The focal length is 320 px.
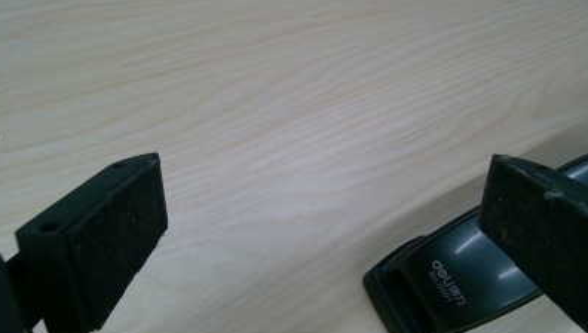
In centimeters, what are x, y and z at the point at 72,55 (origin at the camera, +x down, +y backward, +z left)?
(-8.9, -26.1, 17.9)

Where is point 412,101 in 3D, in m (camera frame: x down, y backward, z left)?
(-0.054, -0.269, -0.099)

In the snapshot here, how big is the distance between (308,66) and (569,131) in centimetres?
23.0

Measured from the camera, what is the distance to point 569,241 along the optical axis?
66mm

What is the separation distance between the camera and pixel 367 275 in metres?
0.186

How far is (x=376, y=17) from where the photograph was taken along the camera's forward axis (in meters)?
0.328

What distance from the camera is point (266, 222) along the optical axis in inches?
7.95

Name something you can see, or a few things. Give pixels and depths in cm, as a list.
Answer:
- black stapler (459, 283): 15.1 cm

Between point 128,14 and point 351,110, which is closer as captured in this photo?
point 351,110

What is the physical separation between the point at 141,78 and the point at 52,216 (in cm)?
22.1

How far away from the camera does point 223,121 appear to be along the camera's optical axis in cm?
24.0

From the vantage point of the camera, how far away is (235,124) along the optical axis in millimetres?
240

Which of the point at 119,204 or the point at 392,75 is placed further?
the point at 392,75

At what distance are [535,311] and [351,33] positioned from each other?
10.31 inches

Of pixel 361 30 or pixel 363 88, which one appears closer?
pixel 363 88

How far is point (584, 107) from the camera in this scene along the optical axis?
0.285 meters

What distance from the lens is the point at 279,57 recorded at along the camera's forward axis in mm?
282

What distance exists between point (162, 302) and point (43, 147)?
135 mm
